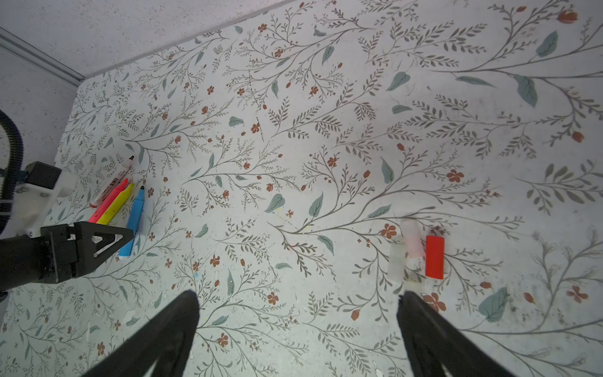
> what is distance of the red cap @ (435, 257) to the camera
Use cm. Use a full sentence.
The z-distance from the camera to the red cap @ (435, 257) is 20.9 centimetres.
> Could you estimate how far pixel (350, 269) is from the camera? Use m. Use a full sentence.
Pixel (350, 269) appears at a camera distance of 0.246 metres.
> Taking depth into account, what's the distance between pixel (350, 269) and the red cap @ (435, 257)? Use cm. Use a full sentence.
Pixel (350, 269) and the red cap @ (435, 257) are 8.8 centimetres apart.
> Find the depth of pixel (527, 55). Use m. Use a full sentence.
The estimated depth of pixel (527, 55) from the camera is 0.234 metres.
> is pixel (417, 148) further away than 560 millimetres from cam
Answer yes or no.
No.
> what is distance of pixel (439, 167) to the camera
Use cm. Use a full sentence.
The distance between the lens and pixel (439, 167) is 23.8 centimetres.
